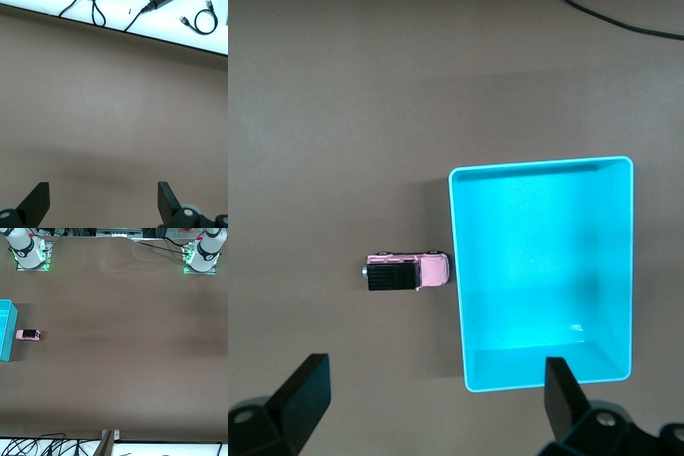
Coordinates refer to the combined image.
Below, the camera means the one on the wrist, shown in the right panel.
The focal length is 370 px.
Forward gap along the tool axis between gripper tips and the jeep at (406, 273)? Report lengths in centimetres. No need to be exact.
39cm.
How should the jaws travel relative to themselves to get to the bin at (539, 164)? Report lengths in centimetres. No need to be exact.
Right by 11cm / up by 11cm / forward by 34cm.
How far sideways must you move the gripper to be aligned with the jeep at (406, 273)? Report lengths in centimetres. No need to be exact.
Left by 7cm.
